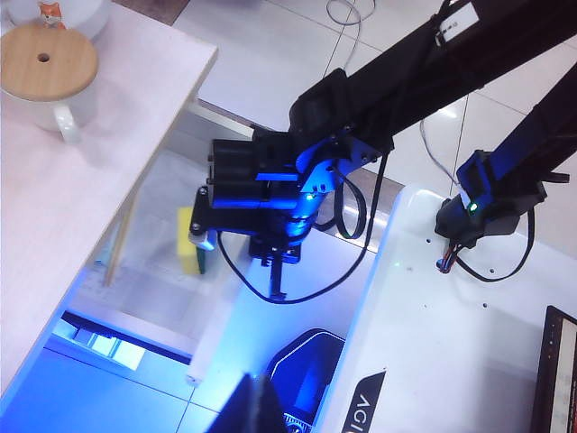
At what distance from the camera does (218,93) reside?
4.892 ft

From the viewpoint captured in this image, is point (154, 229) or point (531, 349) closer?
point (531, 349)

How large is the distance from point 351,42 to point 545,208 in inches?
40.48

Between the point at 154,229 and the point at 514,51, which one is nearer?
the point at 514,51

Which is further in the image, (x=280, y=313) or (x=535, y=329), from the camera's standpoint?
(x=280, y=313)

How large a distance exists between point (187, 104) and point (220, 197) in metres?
0.276

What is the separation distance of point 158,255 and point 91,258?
16.0 cm

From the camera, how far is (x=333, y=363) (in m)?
1.076

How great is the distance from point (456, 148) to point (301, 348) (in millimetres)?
1031

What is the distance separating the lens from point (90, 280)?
22.13 inches

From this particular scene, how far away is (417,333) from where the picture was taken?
0.486m

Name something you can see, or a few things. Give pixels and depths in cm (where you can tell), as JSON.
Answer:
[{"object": "drawer", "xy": [214, 318]}, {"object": "cleaning sponge", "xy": [191, 241], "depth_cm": 43.6}]

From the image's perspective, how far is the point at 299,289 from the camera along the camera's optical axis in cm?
126.5

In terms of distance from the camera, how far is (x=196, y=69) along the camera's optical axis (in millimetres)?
576

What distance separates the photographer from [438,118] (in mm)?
1665

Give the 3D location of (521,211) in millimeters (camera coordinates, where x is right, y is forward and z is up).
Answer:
(246, 449, 7)

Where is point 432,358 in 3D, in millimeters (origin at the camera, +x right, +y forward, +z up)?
(158, 477, -163)

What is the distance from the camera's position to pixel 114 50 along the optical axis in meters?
0.558
